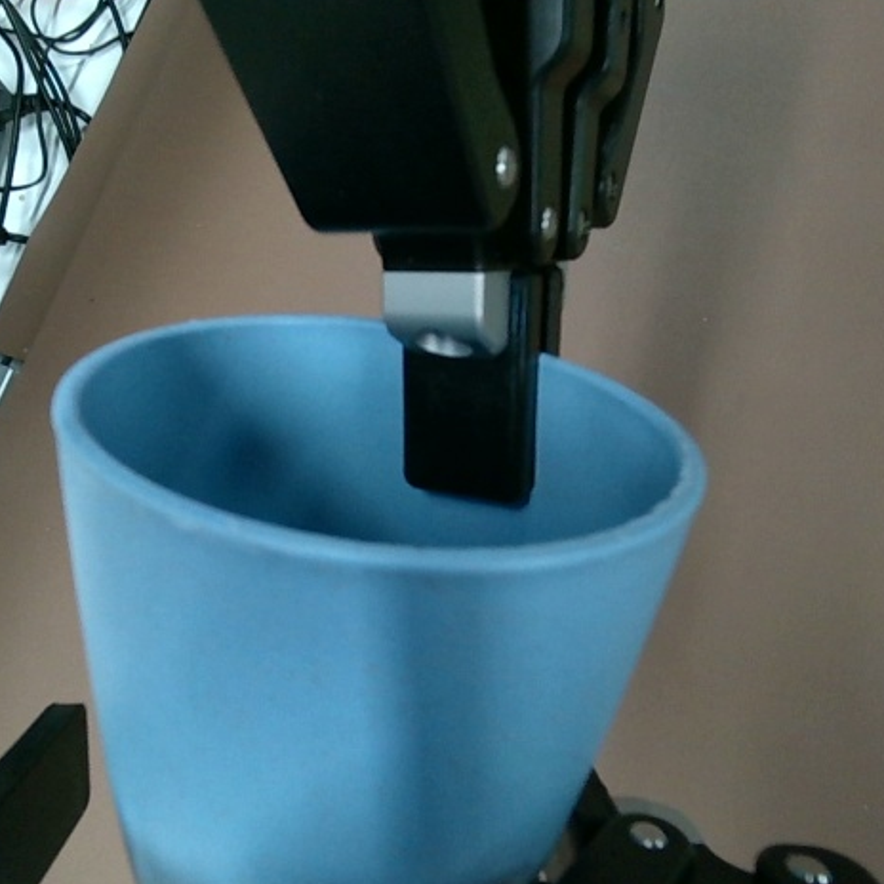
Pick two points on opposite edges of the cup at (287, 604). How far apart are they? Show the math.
True size ≈ 7.9 cm
Endpoints: (79, 604), (658, 604)
Size in the image = 658 − 79 = 579 px
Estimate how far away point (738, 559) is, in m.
0.429
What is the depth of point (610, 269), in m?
0.484
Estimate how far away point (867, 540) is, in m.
0.416
